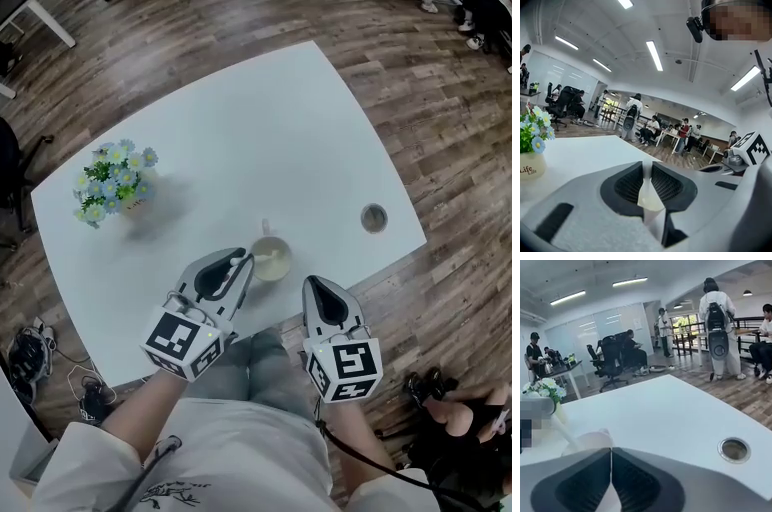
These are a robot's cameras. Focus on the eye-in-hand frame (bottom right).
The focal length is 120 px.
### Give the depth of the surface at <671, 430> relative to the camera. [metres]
0.3

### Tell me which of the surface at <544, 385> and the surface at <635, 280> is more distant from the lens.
surface at <635, 280>

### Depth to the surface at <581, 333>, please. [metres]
4.0

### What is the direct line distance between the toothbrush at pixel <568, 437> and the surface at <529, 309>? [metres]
5.1

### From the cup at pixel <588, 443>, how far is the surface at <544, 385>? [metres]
0.3

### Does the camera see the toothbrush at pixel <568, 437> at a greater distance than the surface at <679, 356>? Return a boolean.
False

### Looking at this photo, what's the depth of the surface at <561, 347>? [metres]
3.9

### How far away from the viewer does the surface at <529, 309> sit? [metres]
2.6

